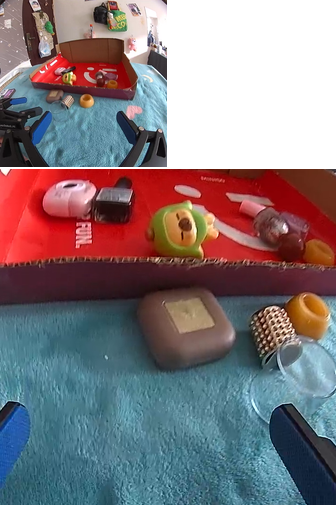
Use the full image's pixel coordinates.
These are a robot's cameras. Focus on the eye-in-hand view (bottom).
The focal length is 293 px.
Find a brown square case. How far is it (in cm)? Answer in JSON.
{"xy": [186, 327], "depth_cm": 15.4}
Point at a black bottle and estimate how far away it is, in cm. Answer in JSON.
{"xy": [114, 203], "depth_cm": 23.1}
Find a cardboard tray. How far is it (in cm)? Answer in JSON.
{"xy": [151, 286], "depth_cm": 17.2}
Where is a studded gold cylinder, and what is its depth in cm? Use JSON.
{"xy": [275, 331], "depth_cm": 15.7}
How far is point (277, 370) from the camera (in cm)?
16.3
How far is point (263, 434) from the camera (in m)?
0.135
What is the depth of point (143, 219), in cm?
25.3
